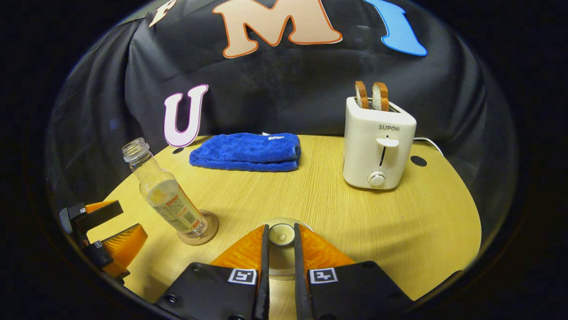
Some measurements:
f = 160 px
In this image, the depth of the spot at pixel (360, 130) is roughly 235 millimeters.
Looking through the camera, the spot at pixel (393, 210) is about 227 millimeters away.
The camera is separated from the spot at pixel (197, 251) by 194 millimeters.
